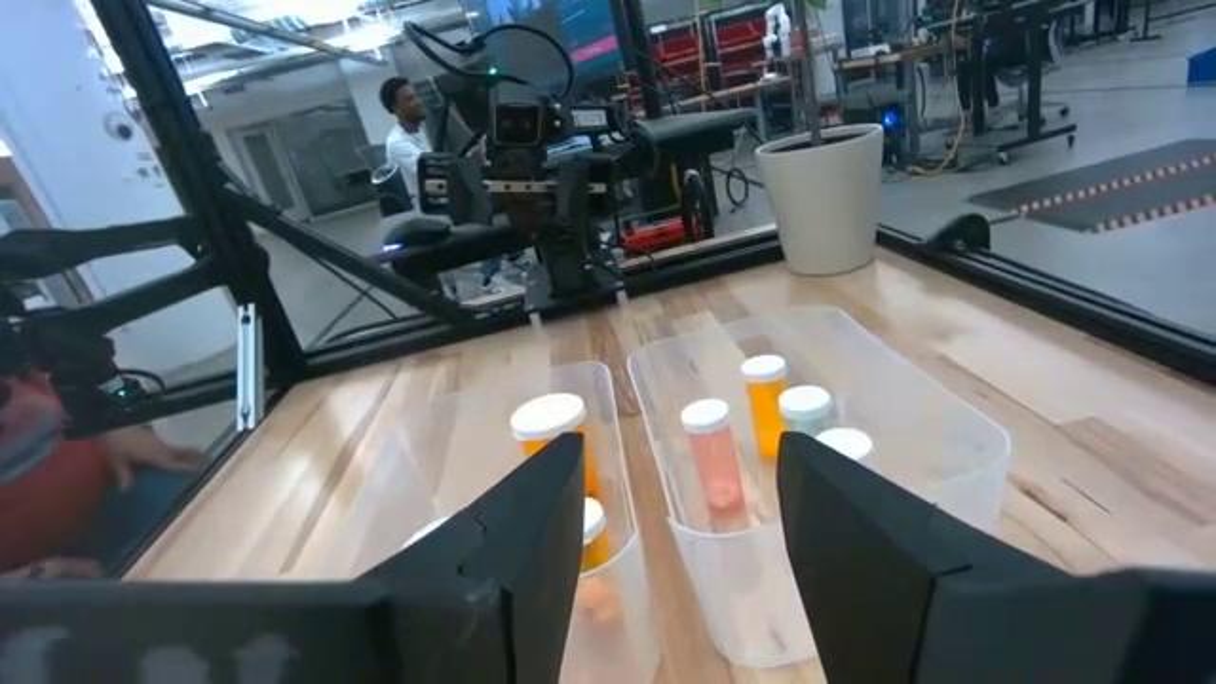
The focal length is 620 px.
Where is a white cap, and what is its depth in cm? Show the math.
Position in the image: (707, 415)
Opposite edges: (681, 417), (728, 417)
Size in pixels = 728 - 681 = 47 px
Actual size ≈ 2.7 cm
Distance = focal length * actual size / size in pixels = 620 * 2.7 / 47 = 35.6 cm
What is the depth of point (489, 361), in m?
0.640
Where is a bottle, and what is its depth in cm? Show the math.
Position in the image: (762, 369)
Opposite edges: (763, 356), (763, 458)
Size in pixels = 458 - 356 = 102 px
Actual size ≈ 6.5 cm
Distance = focal length * actual size / size in pixels = 620 * 6.5 / 102 = 39.5 cm
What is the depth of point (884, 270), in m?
0.612
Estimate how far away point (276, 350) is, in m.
0.743
